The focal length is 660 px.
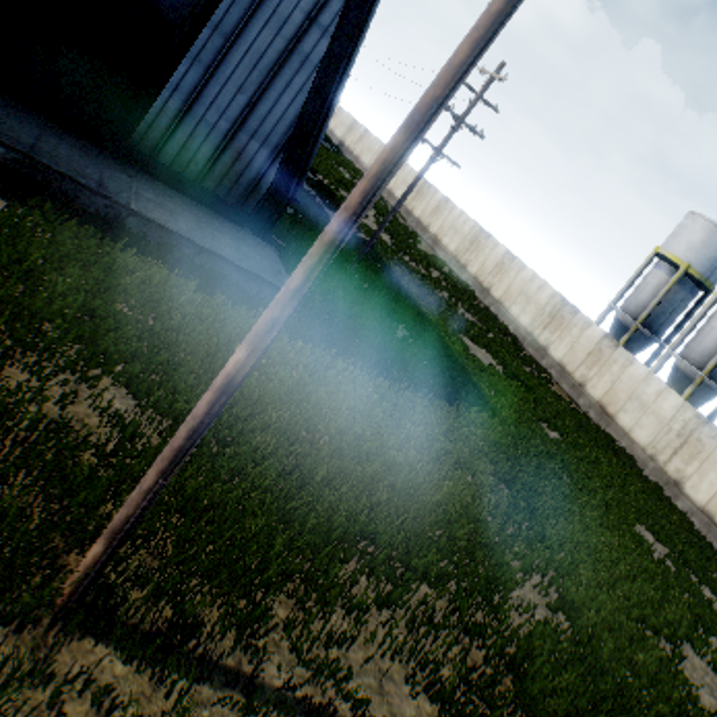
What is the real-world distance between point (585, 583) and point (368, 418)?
5.94m

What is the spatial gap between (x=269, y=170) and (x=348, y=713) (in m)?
14.2

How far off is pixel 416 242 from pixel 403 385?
1140 inches

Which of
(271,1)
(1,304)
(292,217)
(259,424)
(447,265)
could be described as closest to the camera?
(1,304)

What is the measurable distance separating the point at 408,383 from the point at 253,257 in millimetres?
5184

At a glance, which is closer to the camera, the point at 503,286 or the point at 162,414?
the point at 162,414

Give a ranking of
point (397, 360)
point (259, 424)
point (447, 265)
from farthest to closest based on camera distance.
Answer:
point (447, 265) > point (397, 360) > point (259, 424)

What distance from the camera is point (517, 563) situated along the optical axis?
45.5ft

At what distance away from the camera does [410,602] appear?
1048cm

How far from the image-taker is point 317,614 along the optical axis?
8739 millimetres

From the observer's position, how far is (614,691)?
461 inches

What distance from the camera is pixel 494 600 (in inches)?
462

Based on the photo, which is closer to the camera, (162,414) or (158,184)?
(162,414)

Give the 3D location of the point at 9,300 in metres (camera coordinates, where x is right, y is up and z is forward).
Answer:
(-4.79, 0.88, 9.86)

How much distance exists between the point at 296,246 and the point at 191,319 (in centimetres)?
982

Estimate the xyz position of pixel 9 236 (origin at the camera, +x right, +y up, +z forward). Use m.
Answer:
(-5.58, 2.06, 11.34)

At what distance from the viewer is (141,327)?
1165 cm

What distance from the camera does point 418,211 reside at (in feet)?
173

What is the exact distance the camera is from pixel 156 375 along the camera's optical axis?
10740 mm

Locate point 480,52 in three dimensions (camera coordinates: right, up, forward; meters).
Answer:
(0.99, 2.47, 4.99)

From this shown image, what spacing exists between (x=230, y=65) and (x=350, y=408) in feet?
30.8

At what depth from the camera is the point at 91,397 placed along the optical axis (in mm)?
9591

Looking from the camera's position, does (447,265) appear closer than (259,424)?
No
